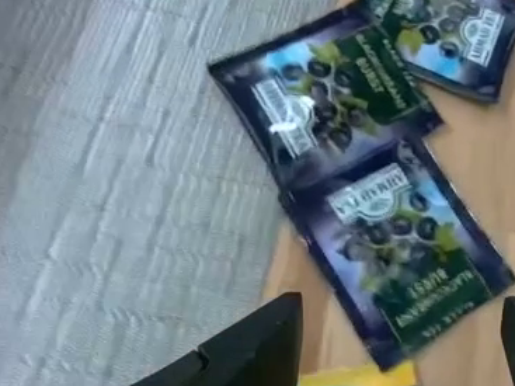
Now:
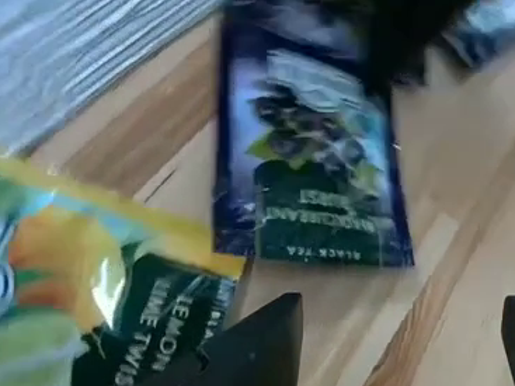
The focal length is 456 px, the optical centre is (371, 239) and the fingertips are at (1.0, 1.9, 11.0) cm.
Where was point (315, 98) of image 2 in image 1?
[379, 209]
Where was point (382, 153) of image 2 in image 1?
[445, 204]
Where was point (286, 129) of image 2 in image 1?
[374, 252]
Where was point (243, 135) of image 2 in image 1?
[350, 280]
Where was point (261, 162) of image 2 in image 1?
[372, 290]
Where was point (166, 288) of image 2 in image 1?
out of view
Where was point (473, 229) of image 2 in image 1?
out of view
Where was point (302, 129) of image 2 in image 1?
[384, 243]
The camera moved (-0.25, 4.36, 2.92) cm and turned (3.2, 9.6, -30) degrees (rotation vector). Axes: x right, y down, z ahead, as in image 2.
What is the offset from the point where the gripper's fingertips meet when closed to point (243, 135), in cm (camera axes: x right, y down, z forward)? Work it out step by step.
Match in image 1: (350, 280)
Lens distortion: small
Corrected for the turn = (350, 280) rotated by (-3.2, -9.6, 30) degrees = (250, 270)
Shift in y = 270 − 135 = 135 px
Pixels from centre = 270 − 239 = 31 px
Depth = (focal length × move down − pixels from centre × move ahead) ÷ shift = (456 × 4.36 − 31 × 2.92) ÷ 135 = (1988.16 − 90.52) ÷ 135 = 1897.64 ÷ 135 = 14.1 cm
Right of the camera = (x − centre x) × depth ÷ focal length = (243 − 371) × 14.1 ÷ 456 = -4.0 cm
Down from the camera = (y − centre y) × depth ÷ focal length = (135 − 239) × 14.1 ÷ 456 = -3.2 cm
Offset = (right, down, depth) − fingertips = (-4.0, -3.2, 14.1) − (1.0, 1.9, 11.0) = (-5.0, -5.1, 3.1) cm
If I closed now, would that point be between the fingertips? no
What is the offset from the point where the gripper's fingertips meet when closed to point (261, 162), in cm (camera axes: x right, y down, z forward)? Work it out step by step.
Match in image 1: (372, 290)
Lens distortion: small
Corrected for the turn = (372, 290) rotated by (-3.2, -9.6, 30) degrees = (265, 290)
Shift in y = 290 − 162 = 128 px
Pixels from centre = 290 − 239 = 51 px
Depth = (focal length × move down − pixels from centre × move ahead) ÷ shift = (456 × 4.36 − 51 × 2.92) ÷ 128 = (1988.16 − 148.92) ÷ 128 = 1839.24 ÷ 128 = 14.4 cm
Right of the camera = (x − centre x) × depth ÷ focal length = (261 − 371) × 14.4 ÷ 456 = -3.5 cm
Down from the camera = (y − centre y) × depth ÷ focal length = (162 − 239) × 14.4 ÷ 456 = -2.4 cm
Offset = (right, down, depth) − fingertips = (-3.5, -2.4, 14.4) − (1.0, 1.9, 11.0) = (-4.5, -4.3, 3.4) cm
If I closed now, would that point be between the fingertips? no
